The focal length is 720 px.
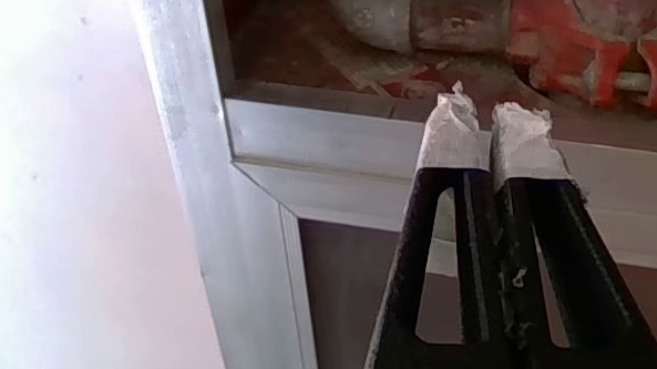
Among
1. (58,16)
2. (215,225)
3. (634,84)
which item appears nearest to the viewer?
(634,84)

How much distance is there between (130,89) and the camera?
69.5 cm

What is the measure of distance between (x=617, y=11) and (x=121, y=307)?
76.0 centimetres

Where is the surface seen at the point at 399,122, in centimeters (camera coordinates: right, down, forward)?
(3.6, -3.1, 35.0)

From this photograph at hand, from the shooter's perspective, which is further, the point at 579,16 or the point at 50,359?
the point at 50,359

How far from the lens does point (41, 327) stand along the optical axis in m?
1.023

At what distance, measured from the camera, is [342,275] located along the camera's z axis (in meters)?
0.436

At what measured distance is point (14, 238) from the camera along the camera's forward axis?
0.905 meters

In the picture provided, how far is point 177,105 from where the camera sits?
391mm

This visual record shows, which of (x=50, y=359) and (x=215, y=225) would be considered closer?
(x=215, y=225)

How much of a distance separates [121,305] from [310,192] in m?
0.604

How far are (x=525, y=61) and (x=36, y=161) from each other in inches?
23.21

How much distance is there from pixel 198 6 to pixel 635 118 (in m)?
0.219

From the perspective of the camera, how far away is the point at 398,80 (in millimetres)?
399

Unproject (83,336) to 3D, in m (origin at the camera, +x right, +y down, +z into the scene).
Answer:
(-0.317, 0.198, 1.005)

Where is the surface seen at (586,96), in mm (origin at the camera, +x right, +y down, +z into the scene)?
(133, -45, 354)

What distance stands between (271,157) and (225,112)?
0.034m

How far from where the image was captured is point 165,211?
0.792 metres

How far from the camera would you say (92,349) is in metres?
1.021

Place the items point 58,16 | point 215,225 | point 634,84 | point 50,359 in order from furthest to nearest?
point 50,359
point 58,16
point 215,225
point 634,84

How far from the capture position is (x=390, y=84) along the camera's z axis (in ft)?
1.303

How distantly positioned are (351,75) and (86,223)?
534mm

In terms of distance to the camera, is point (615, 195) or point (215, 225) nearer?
point (615, 195)
